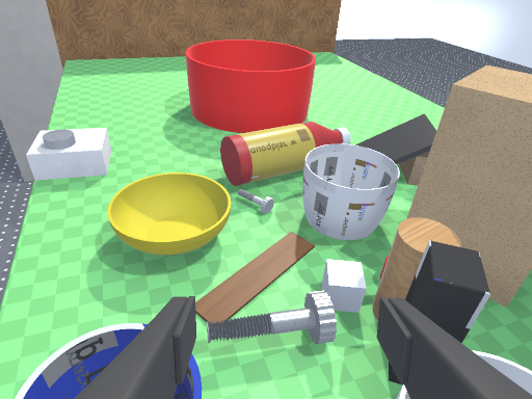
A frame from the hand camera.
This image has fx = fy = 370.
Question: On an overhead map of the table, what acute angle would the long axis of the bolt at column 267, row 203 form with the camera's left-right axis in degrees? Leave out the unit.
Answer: 37

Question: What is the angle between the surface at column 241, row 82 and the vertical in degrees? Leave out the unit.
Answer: 0

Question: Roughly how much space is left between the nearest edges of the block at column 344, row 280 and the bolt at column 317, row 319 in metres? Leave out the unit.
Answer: 0.007

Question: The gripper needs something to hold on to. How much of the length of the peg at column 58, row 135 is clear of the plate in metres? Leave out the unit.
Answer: 0.011

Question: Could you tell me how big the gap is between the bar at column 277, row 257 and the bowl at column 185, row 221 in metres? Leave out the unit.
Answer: 0.038

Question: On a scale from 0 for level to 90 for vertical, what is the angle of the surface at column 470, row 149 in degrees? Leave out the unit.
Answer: 90

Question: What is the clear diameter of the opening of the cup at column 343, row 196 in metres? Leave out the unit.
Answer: 0.096

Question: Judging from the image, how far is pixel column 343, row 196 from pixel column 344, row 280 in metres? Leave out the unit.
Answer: 0.085

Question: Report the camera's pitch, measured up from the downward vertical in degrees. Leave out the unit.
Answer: 56

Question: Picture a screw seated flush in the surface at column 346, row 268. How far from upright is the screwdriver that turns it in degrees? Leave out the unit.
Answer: 0

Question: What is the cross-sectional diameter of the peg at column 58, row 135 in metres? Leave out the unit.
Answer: 0.035

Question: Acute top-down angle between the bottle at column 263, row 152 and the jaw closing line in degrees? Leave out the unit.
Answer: 29

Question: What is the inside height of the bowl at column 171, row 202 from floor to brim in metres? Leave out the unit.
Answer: 0.037

